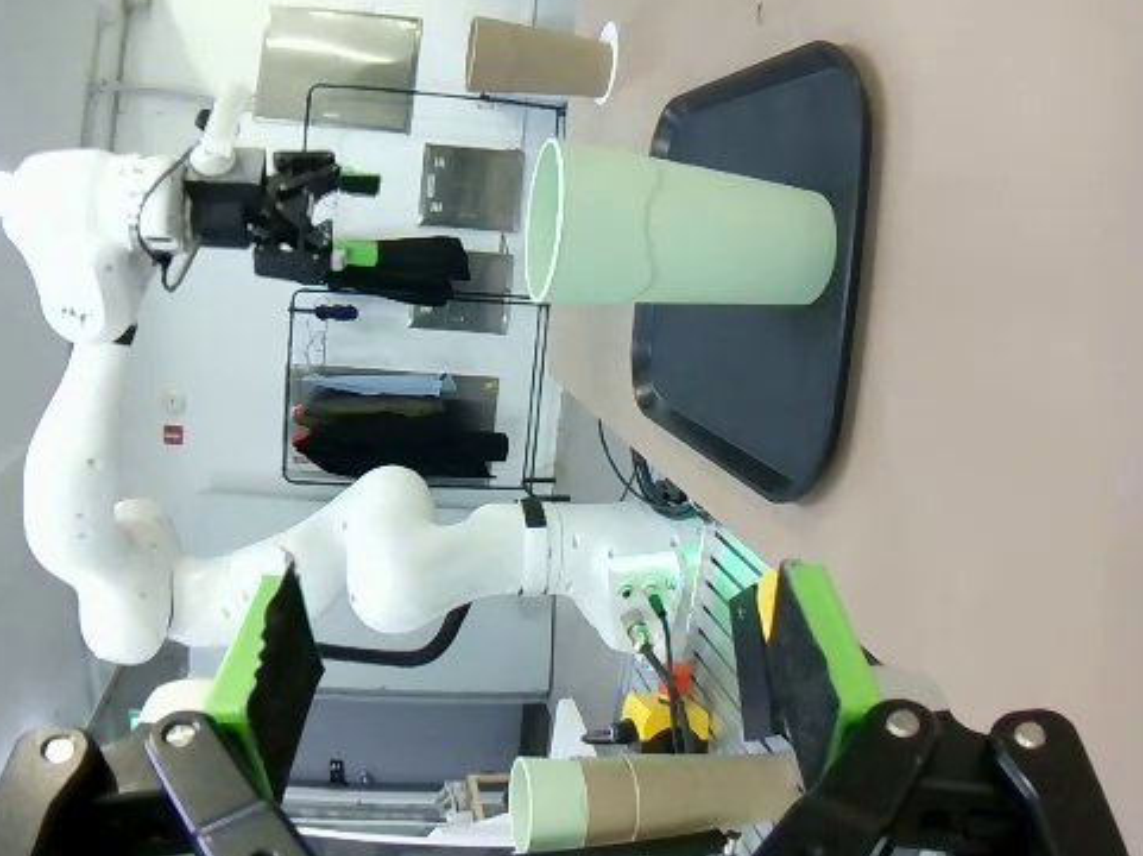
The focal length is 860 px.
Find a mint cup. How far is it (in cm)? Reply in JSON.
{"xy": [621, 227], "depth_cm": 41.5}
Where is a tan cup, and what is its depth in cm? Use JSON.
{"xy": [509, 60], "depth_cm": 89.9}
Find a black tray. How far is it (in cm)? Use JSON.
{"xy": [742, 381], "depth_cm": 55.9}
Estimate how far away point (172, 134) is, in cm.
407.0
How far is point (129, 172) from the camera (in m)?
0.661
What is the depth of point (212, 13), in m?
4.093
